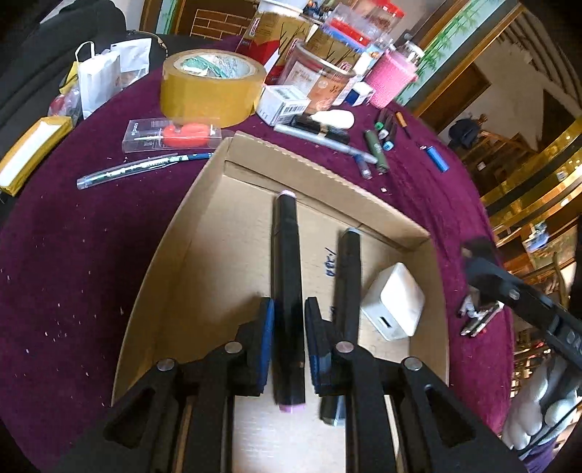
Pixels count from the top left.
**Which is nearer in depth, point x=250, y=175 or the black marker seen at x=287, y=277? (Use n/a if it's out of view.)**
The black marker seen at x=287, y=277

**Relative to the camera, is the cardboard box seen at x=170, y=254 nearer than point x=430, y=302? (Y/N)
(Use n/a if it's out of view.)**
Y

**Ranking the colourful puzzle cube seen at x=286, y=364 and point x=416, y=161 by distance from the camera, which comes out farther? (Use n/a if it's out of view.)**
n/a

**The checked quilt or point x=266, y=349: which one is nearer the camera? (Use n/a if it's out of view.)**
n/a

